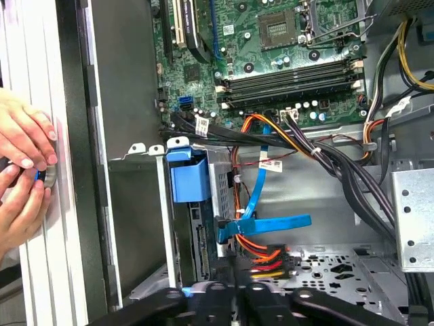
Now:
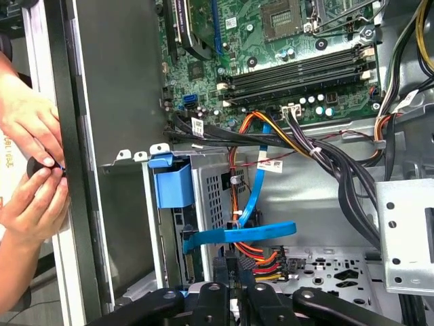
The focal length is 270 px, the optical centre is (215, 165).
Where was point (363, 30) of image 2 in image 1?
[351, 45]
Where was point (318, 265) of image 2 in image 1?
[312, 261]
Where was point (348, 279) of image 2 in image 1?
[344, 272]
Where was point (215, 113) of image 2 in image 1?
[212, 115]
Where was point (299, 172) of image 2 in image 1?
[292, 174]
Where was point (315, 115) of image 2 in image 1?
[309, 119]
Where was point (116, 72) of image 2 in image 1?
[120, 67]
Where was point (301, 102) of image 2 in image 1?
[296, 107]
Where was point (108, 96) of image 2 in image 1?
[114, 90]
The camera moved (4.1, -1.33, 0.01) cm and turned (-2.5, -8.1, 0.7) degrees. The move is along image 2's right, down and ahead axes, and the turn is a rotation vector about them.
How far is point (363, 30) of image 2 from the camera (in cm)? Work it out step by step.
Match in image 1: (351, 45)
Lens distortion: small
Corrected for the turn = (351, 45) rotated by (2.5, 8.1, -0.7) degrees = (405, 17)
Shift in x = 405 - 363 = 42 px
Pixels from centre = 405 - 215 = 190 px
Depth = (focal length · move right - pixels from centre · move ahead) / shift = (270 · 4.1 - 190 · 0.01) / 42 = (1107 - 1.9) / 42 = 1105.1 / 42 = 26.3 cm
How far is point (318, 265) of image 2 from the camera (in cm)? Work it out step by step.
Match in image 1: (312, 261)
Lens distortion: small
Corrected for the turn = (312, 261) rotated by (2.5, 8.1, -0.7) degrees = (357, 252)
Shift in x = 357 - 318 = 39 px
Pixels from centre = 357 - 215 = 142 px
Depth = (focal length · move right - pixels from centre · move ahead) / shift = (270 · 4.1 - 142 · 0.01) / 39 = (1107 - 1.42) / 39 = 1105.58 / 39 = 28.3 cm
